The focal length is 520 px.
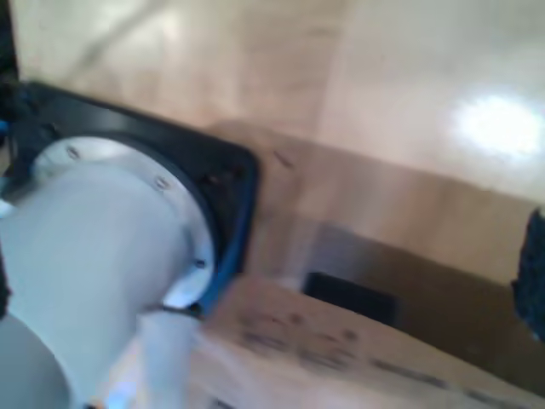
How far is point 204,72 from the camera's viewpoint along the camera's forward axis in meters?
0.249

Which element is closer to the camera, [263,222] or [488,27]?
[488,27]

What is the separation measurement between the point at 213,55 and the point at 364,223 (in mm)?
110

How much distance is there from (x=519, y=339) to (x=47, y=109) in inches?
10.94

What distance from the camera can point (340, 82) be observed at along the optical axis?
0.229 metres

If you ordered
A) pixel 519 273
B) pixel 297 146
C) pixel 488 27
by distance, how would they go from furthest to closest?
pixel 297 146 → pixel 488 27 → pixel 519 273

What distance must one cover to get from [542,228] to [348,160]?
13.1cm

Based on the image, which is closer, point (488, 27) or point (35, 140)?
point (488, 27)

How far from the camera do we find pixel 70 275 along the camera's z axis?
21.9 cm

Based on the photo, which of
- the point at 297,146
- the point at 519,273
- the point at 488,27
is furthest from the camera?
the point at 297,146

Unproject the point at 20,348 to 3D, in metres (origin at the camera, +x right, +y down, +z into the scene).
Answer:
(-0.092, 0.051, 0.192)

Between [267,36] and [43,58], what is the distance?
128mm

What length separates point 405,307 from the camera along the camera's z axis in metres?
0.281

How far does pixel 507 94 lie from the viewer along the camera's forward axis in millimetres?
209

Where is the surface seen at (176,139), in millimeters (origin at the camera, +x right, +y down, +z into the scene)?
(-48, -35, 268)

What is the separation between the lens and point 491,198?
0.234m

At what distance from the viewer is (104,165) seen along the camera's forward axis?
0.275 metres

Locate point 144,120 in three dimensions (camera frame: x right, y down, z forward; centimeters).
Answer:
(-6.6, -4.5, 27.0)

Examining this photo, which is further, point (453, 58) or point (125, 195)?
point (125, 195)

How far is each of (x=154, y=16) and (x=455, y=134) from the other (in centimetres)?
14.6

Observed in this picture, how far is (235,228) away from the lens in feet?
0.934

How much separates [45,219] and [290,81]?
0.126 metres

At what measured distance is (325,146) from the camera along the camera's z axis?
24.8 cm
